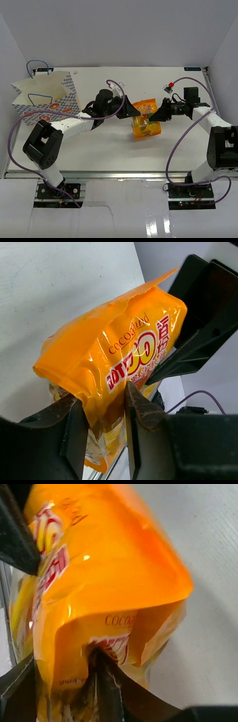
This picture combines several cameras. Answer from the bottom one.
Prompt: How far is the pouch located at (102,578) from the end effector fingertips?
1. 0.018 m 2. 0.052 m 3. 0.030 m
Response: 2.

